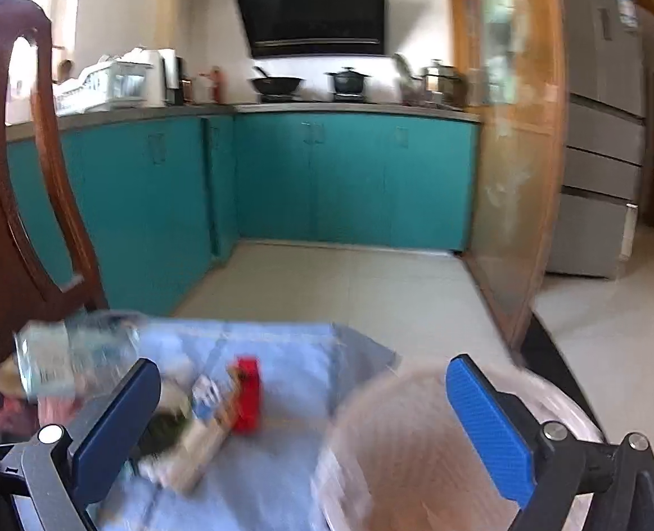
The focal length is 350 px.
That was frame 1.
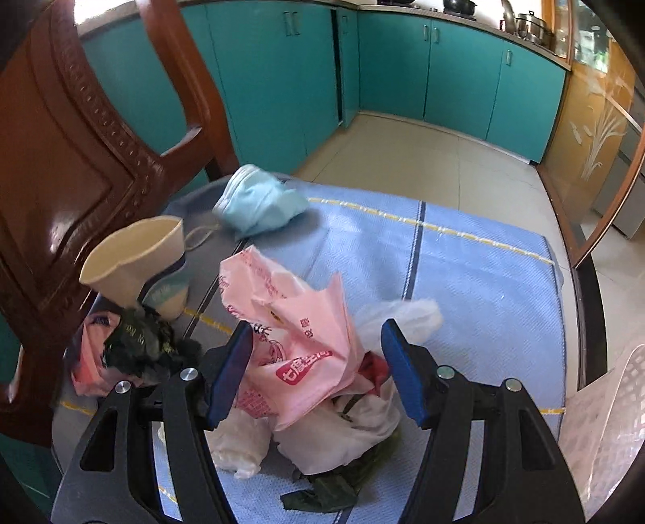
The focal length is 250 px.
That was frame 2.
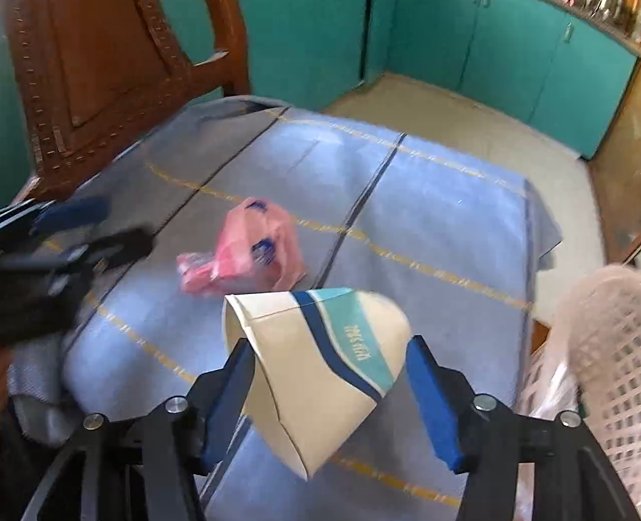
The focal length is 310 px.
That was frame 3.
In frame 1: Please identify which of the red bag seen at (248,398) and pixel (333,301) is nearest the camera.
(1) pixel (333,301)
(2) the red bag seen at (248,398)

2

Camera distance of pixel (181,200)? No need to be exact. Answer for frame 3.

1 foot

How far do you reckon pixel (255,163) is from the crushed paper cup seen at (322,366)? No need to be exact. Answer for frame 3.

1 foot

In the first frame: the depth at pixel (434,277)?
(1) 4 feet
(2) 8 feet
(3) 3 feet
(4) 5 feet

4

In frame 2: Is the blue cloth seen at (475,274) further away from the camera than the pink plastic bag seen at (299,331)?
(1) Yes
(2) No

1

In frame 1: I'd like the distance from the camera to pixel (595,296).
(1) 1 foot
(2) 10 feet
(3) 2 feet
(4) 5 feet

4

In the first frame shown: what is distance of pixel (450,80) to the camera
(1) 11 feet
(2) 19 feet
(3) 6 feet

3

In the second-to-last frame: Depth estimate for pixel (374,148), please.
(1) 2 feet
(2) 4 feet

2

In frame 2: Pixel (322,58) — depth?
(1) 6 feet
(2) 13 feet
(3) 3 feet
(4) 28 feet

3

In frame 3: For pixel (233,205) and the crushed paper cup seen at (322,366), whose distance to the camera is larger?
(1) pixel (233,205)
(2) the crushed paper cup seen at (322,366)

1

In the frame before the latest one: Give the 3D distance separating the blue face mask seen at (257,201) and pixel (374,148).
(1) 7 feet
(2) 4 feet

2

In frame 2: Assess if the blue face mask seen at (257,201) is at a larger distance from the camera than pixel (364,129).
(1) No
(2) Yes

1

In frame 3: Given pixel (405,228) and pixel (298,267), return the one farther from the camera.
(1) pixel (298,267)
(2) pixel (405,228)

2

